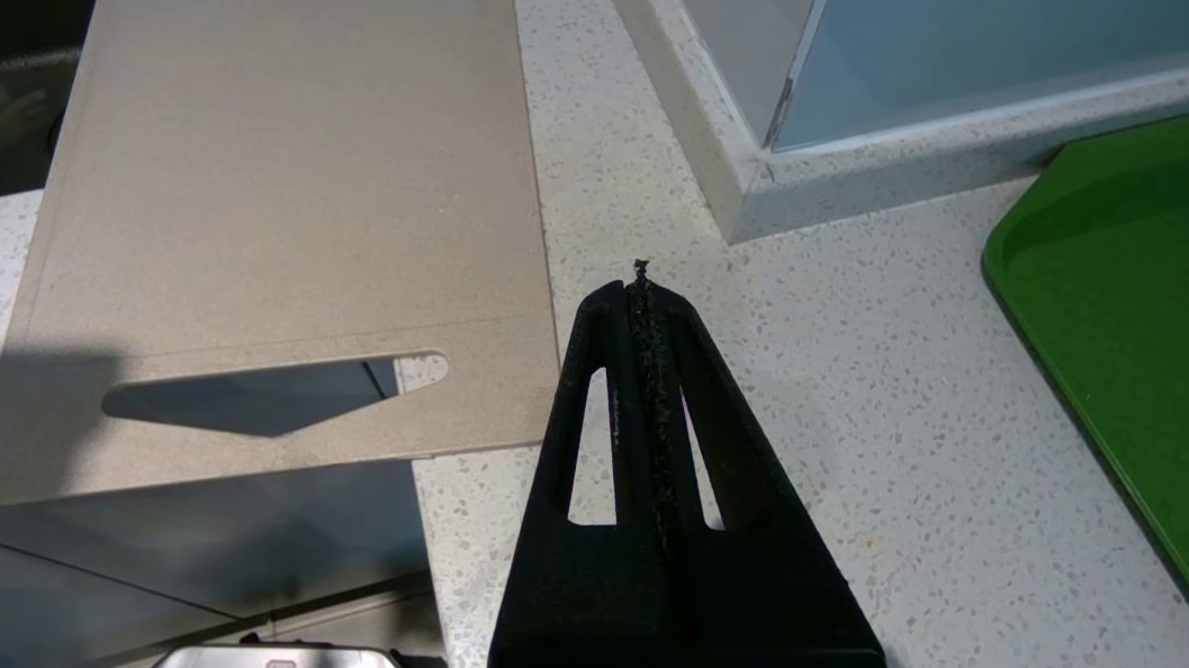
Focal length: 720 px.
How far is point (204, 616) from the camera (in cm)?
90.5
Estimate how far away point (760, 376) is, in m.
0.315
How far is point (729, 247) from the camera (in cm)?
34.4
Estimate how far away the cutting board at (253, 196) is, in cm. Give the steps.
Actual size ~ 24.8 cm
Edge pixels: (39, 221), (532, 165)
Apparent size = sqrt((532 - 39)**2 + (221 - 165)**2) = 496 px
Depth = focal length * actual size / apparent size = 720 * 24.8 / 496 = 36.0 cm
